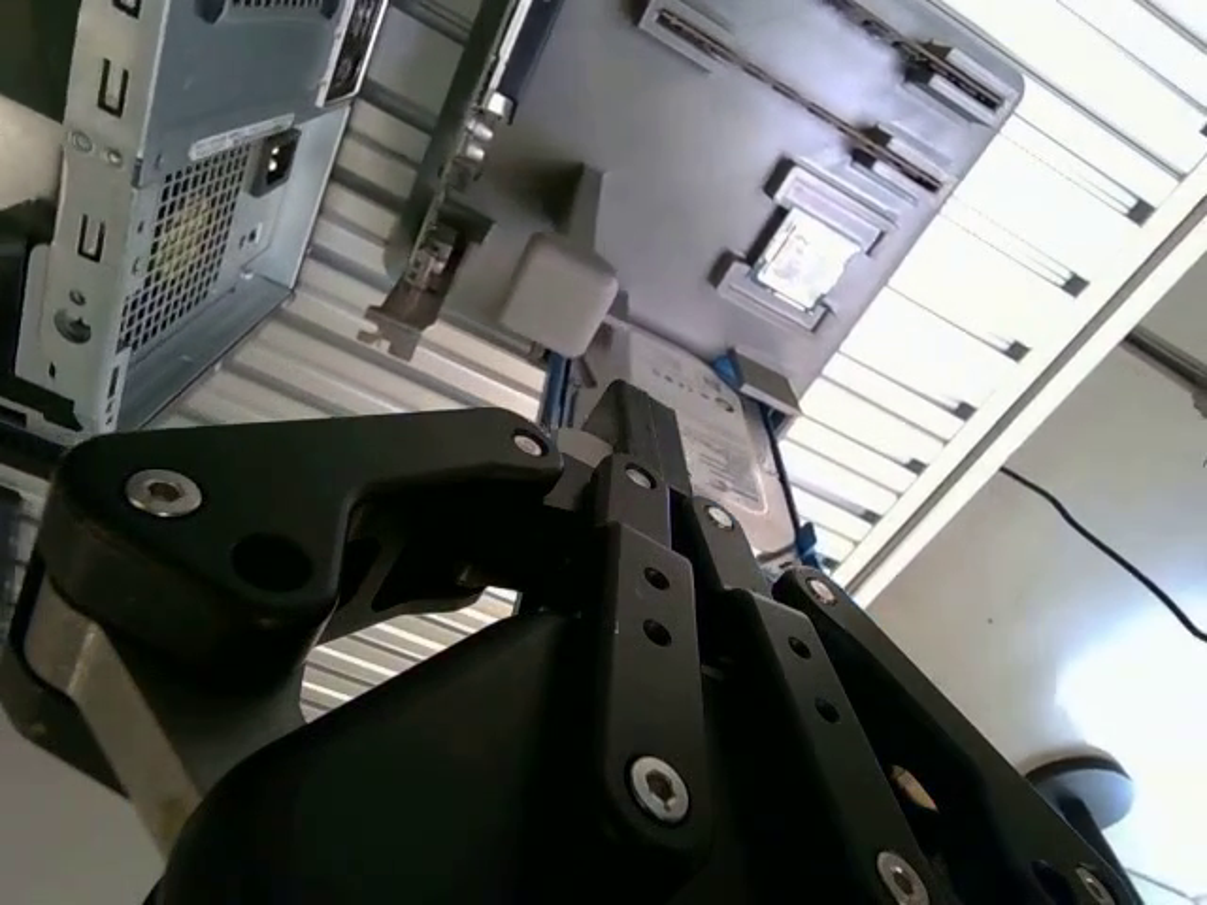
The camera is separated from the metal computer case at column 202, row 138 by 8 inches.
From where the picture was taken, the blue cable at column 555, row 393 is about 11 inches away.
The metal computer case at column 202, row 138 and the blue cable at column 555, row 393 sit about 5 inches from each other.
